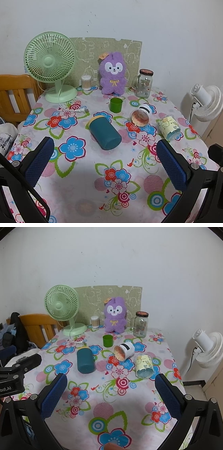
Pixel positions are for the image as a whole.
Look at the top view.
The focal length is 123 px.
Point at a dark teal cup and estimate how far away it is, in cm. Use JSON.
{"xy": [105, 133], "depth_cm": 34.1}
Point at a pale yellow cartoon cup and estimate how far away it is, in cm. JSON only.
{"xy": [169, 127], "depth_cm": 35.5}
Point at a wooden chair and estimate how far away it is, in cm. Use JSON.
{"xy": [7, 91], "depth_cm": 63.9}
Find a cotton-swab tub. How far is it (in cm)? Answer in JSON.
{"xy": [86, 83], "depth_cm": 65.2}
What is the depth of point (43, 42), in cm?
37.2
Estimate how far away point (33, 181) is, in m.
0.062
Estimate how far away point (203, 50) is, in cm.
63.0
